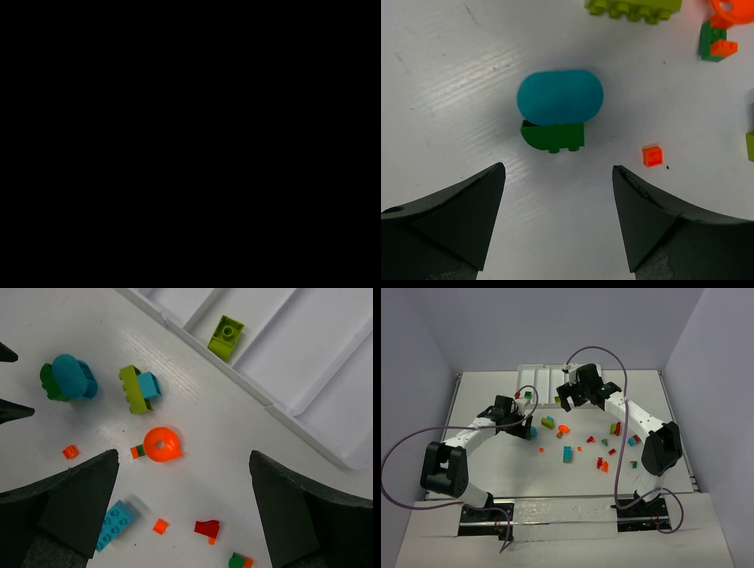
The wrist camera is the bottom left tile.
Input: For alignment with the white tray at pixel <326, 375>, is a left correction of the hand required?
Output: no
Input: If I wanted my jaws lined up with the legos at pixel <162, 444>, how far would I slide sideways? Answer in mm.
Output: 36 mm left, more or less.
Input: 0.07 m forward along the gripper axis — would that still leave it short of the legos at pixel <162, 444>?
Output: yes
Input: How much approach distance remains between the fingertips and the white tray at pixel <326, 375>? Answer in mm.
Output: Close to 168 mm.
